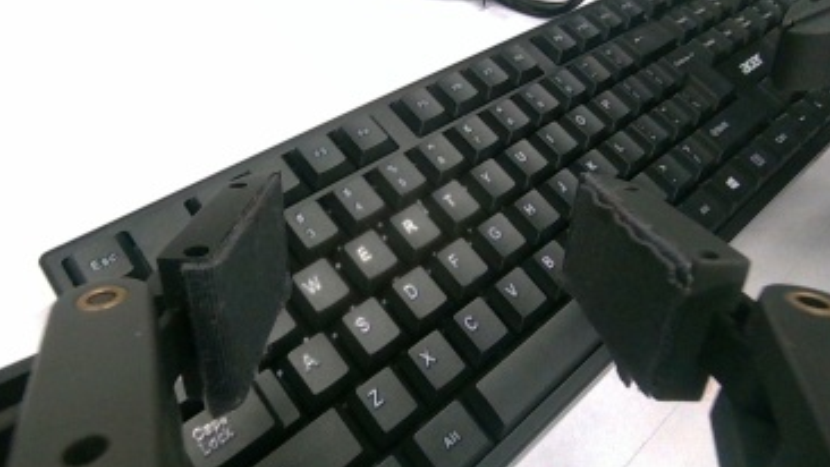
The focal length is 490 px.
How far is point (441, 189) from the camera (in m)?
0.174
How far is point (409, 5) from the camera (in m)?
0.257
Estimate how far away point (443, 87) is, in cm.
19.9
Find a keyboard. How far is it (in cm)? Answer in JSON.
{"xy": [436, 352], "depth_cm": 14.5}
